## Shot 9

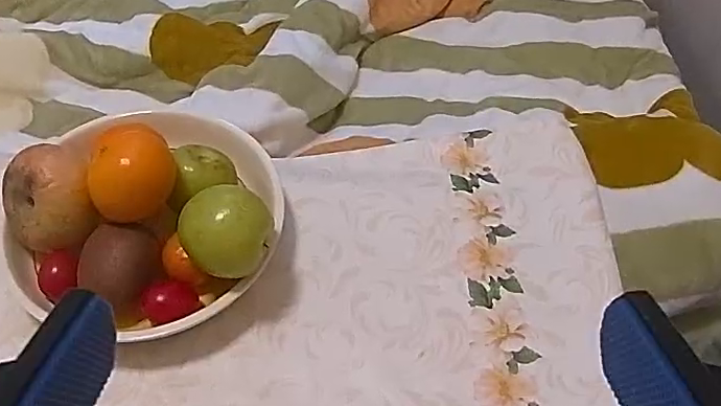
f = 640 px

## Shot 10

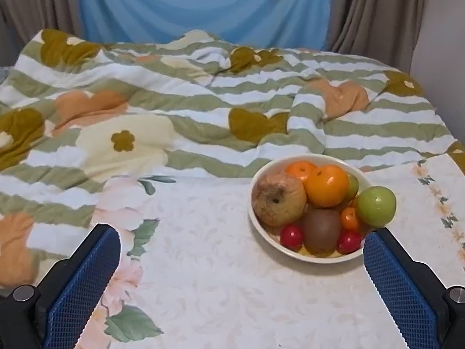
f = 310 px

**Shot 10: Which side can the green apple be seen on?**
right

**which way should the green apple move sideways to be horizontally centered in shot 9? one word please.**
right

